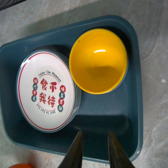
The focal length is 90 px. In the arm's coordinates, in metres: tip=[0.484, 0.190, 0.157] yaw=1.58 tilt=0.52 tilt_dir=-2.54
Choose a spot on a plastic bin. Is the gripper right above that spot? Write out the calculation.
Plastic bin: pixel (102, 113)
Where the gripper would land: (112, 101)
Gap right in the image ≈ -0.025 m
Gap up in the image ≈ -0.031 m
Image right, in the arm's axes = (cos(yaw), sin(yaw)) = (cos(1.58), sin(1.58)) = (-0.009, 1.000)
Image up, in the arm's axes = (-sin(yaw), cos(yaw)) = (-1.000, -0.009)
Move = gap right · image right + gap up · image up = -0.025 · (-0.009, 1.000) + (-0.031) · (-1.000, -0.009) = (0.031, -0.025) m
New position = tip + move = (0.484, 0.190) + (0.031, -0.025) = (0.515, 0.165) m
Length of the move = √(0.031² + (-0.025)²) = 0.040 m
Lined up (within 0.02 m)? 0.040 ≥ 0.02, so no
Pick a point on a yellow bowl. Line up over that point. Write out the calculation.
Yellow bowl: pixel (98, 61)
Where the gripper would land: (112, 101)
Gap right in the image ≈ -0.025 m
Gap up in the image ≈ 0.088 m
Image right, in the arm's axes = (cos(yaw), sin(yaw)) = (cos(1.58), sin(1.58)) = (-0.009, 1.000)
Image up, in the arm's axes = (-sin(yaw), cos(yaw)) = (-1.000, -0.009)
Move = gap right · image right + gap up · image up = -0.025 · (-0.009, 1.000) + 0.088 · (-1.000, -0.009) = (-0.088, -0.026) m
New position = tip + move = (0.484, 0.190) + (-0.088, -0.026) = (0.396, 0.164) m
Length of the move = √((-0.088)² + (-0.026)²) = 0.092 m
Lined up before moving (within 0.02 m)? 0.092 ≥ 0.02, so no
